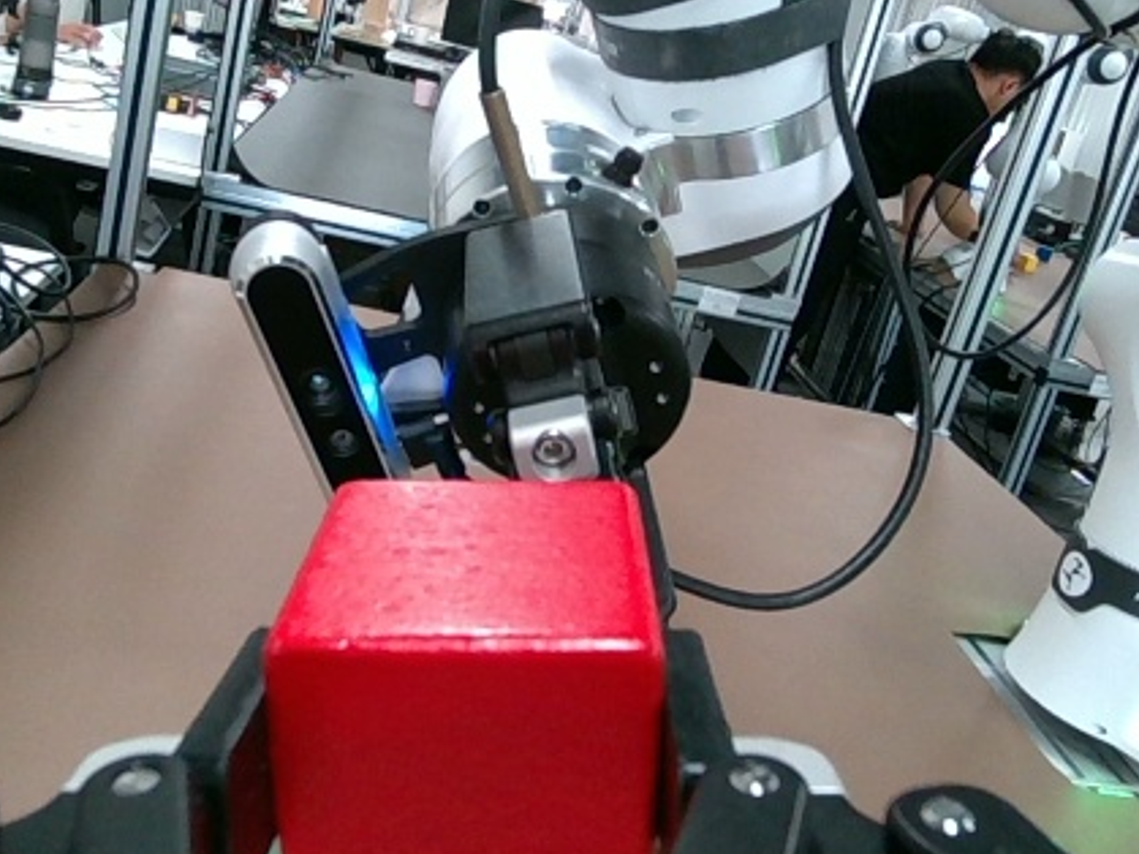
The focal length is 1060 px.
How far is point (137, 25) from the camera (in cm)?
132.6
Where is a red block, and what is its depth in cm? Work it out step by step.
Position in the image: (466, 640)
Edges: (267, 704), (661, 704)
Size in pixels = 661 − 267 = 394 px
Physical size ≈ 4.9 cm
Distance from the camera = focal length × physical size ÷ size in pixels = 1060 × 4.9 ÷ 394 = 13.2 cm
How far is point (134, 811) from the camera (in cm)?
10.9
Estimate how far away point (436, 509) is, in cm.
16.1
